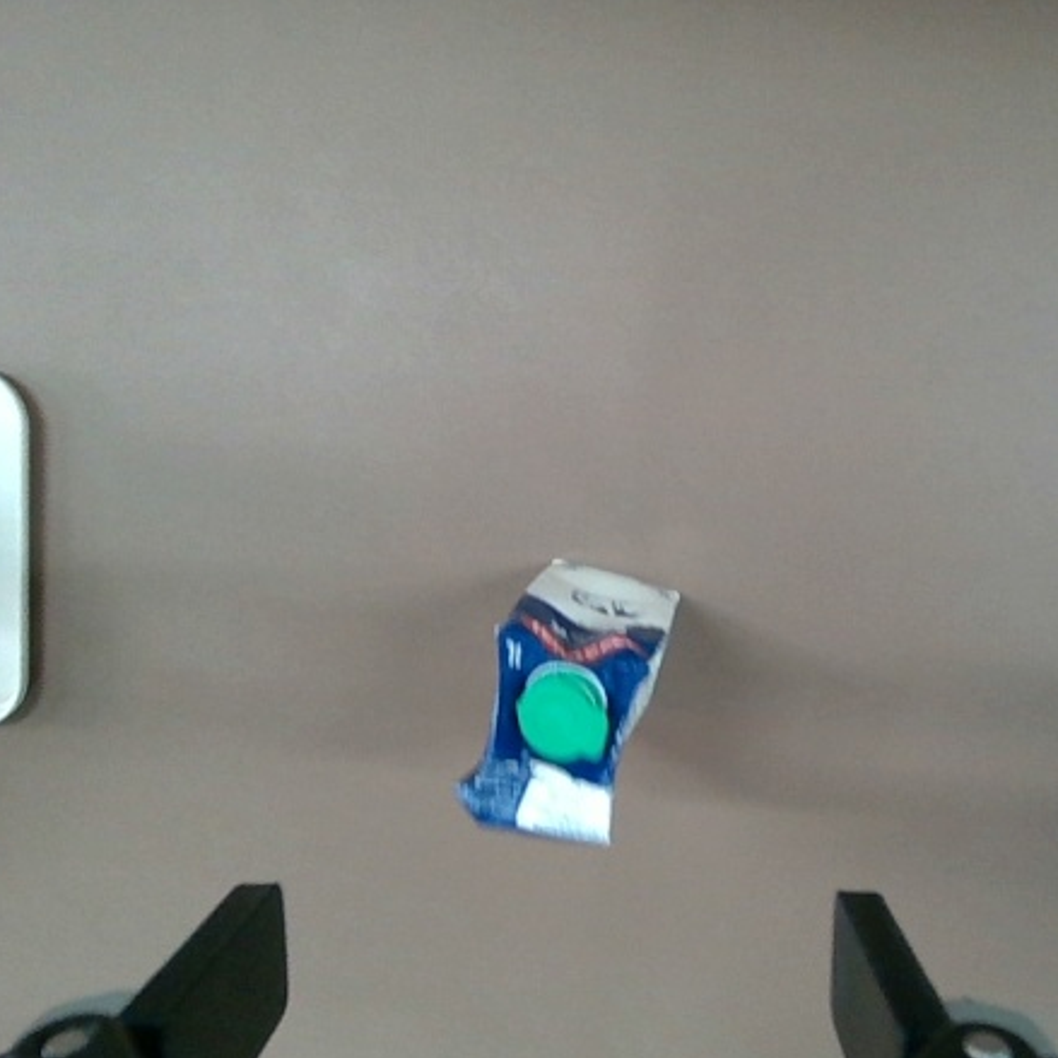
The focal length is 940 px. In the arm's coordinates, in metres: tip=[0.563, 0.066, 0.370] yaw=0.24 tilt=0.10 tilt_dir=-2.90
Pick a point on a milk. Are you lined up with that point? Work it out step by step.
Milk: pixel (567, 707)
Going straight down, the gripper lands at: (654, 656)
Offset right in the image: about -0.027 m
Offset up in the image: about -0.007 m
Image right, in the arm's axes = (cos(yaw), sin(yaw)) = (cos(0.24), sin(0.24)) = (0.971, 0.238)
Image up, in the arm's axes = (-sin(yaw), cos(yaw)) = (-0.238, 0.971)
Move = offset right * image right + offset up * image up = -0.027 * (0.971, 0.238) + (-0.007) * (-0.238, 0.971) = (-0.025, -0.013) m
Target = tip + move = (0.563, 0.066) + (-0.025, -0.013) = (0.538, 0.053) m
Length of the move = sqrt((-0.025)^2 + (-0.013)^2) = 0.028 m
Lined up (within 0.02 m)? 0.028 >= 0.02, so no
